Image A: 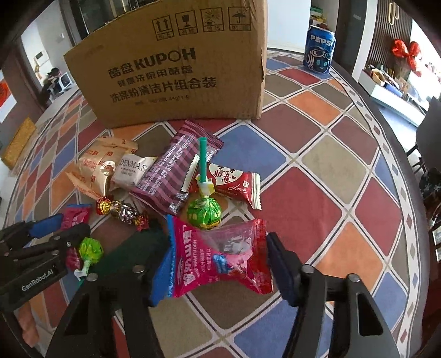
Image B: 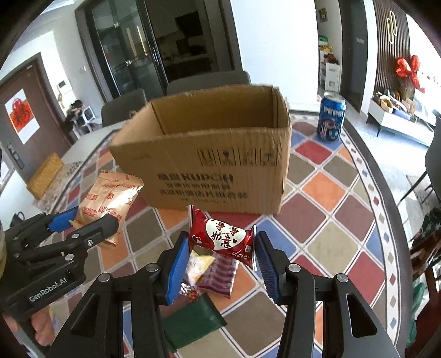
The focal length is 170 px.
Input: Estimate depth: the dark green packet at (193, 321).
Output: 16.0 centimetres.
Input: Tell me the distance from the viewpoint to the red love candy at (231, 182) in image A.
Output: 12.9 centimetres.
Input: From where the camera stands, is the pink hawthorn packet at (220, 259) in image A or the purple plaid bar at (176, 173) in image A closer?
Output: The pink hawthorn packet.
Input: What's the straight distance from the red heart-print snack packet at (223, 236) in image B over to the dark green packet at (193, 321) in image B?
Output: 14.6 centimetres.
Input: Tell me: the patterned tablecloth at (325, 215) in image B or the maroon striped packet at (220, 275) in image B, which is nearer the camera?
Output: The maroon striped packet.
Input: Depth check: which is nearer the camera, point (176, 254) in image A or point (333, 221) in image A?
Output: Point (176, 254) in image A.
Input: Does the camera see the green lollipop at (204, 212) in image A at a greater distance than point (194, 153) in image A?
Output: No.
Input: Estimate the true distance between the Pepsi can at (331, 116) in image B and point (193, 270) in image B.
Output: 38.9 centimetres.
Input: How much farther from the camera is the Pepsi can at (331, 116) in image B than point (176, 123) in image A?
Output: 9.5 centimetres.
